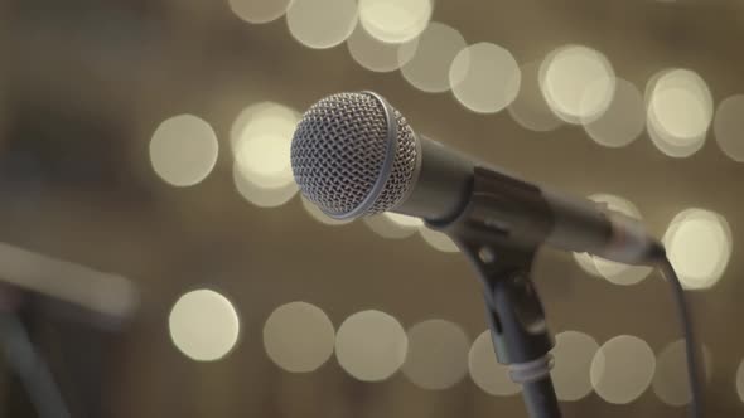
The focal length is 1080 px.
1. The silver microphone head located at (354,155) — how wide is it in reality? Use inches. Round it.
2
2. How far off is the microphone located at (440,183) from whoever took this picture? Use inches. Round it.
17
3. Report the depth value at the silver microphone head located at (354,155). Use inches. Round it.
17
